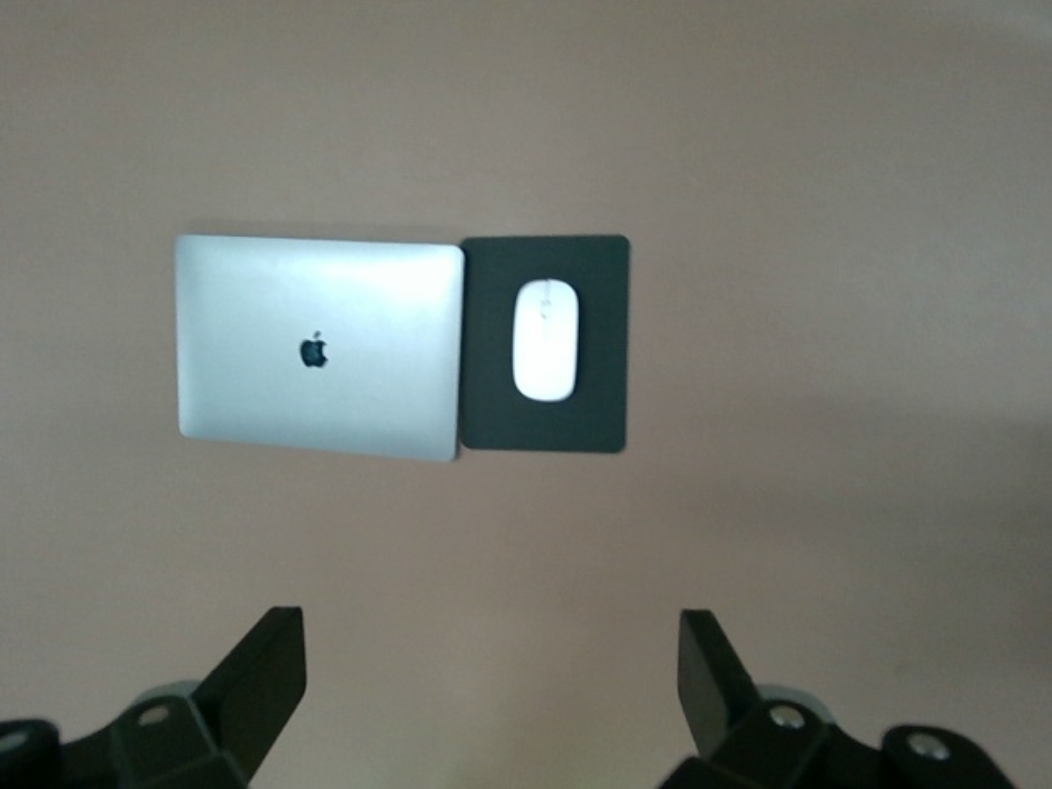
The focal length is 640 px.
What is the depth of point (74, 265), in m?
0.674
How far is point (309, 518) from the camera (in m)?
0.676
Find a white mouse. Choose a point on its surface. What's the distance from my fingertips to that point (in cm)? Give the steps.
Where the fingertips would meet: at (491, 642), depth ≈ 16.4 cm
White mouse: at (546, 304), depth ≈ 60.5 cm
Forward = object depth − fingertip depth = 60.5 − 16.4 = 44.1 cm
Right of the fingertips ≈ 2.5 cm
Down from the fingertips ≈ -15.4 cm
Total distance = √(forward² + right² + down²) = √(44.1² + 2.5² + (-15.4)²) = 46.8 cm
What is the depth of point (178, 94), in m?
0.634
